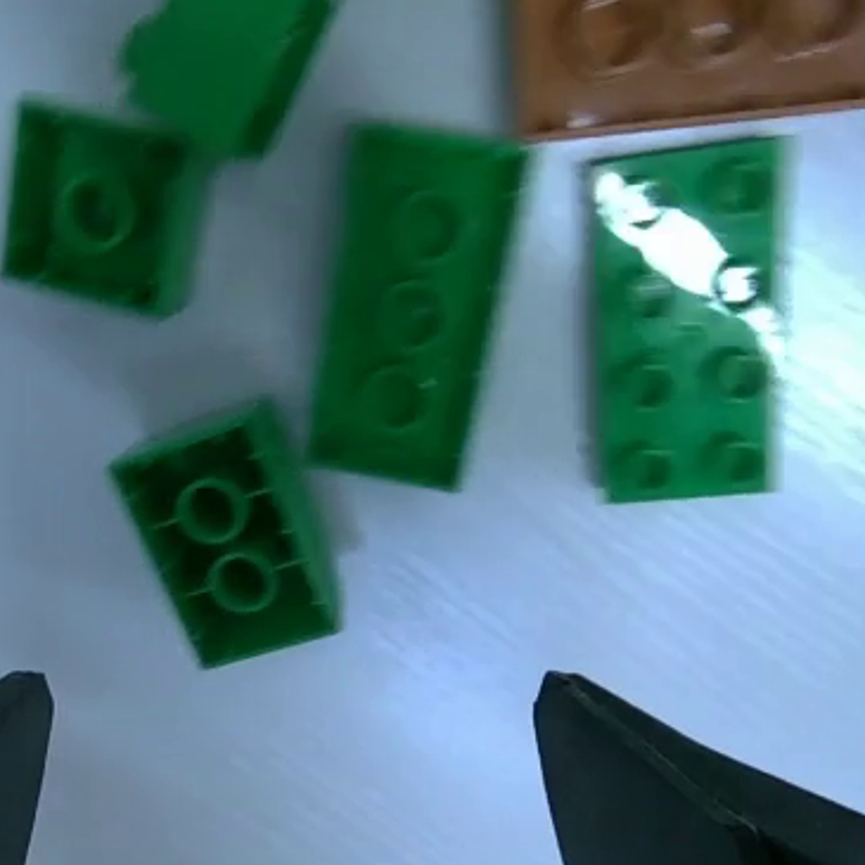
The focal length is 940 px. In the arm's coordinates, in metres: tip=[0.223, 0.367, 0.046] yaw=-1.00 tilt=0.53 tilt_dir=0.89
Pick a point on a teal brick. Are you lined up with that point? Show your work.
Teal brick: at (110, 195)
Where the gripper would land: (329, 595)
Offset right in the picture ~ -0.039 m
Offset up in the picture ~ 0.075 m
Picture right, in the arm's axes = (cos(yaw), sin(yaw)) = (cos(-1.00), sin(-1.00)) = (0.540, -0.841)
Picture up, in the arm's axes = (-sin(yaw), cos(yaw)) = (0.841, 0.540)
Move = offset right * picture right + offset up * picture up = -0.039 * (0.540, -0.841) + 0.075 * (0.841, 0.540) = (0.042, 0.073) m
New position = tip + move = (0.223, 0.367) + (0.042, 0.073) = (0.265, 0.440) m
Distance to move = sqrt(0.042**2 + 0.073**2) = 0.084 m
Lined up (within 0.02 m)? 0.084 >= 0.02, so no
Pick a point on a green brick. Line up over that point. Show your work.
Green brick: at (430, 207)
Where the gripper would land: (329, 595)
Offset right in the picture ~ 0.017 m
Offset up in the picture ~ 0.072 m
Picture right, in the arm's axes = (cos(yaw), sin(yaw)) = (cos(-1.00), sin(-1.00)) = (0.540, -0.841)
Picture up, in the arm's axes = (-sin(yaw), cos(yaw)) = (0.841, 0.540)
Move = offset right * picture right + offset up * picture up = 0.017 * (0.540, -0.841) + 0.072 * (0.841, 0.540) = (0.070, 0.025) m
New position = tip + move = (0.223, 0.367) + (0.070, 0.025) = (0.293, 0.392) m
Distance to move = sqrt(0.070**2 + 0.025**2) = 0.074 m
Lined up before the move (within 0.02 m)? 0.074 >= 0.02, so no
